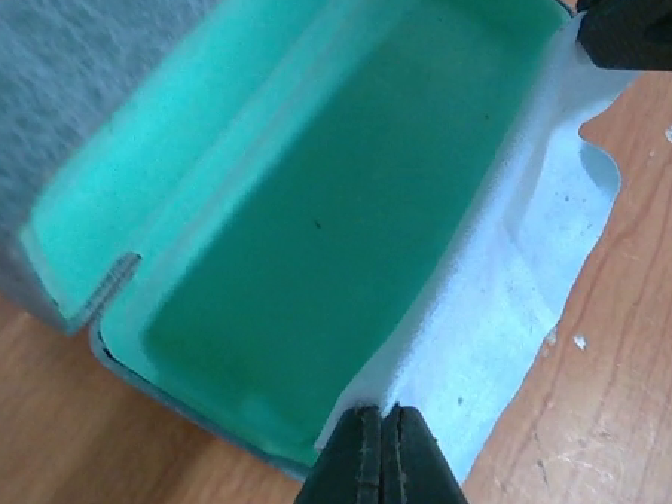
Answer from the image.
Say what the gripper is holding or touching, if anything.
The gripper is holding the edge of a thin, pale cloth.
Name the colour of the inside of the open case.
Green
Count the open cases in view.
One
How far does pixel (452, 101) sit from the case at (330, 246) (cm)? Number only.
6.3
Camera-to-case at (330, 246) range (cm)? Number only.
14.9
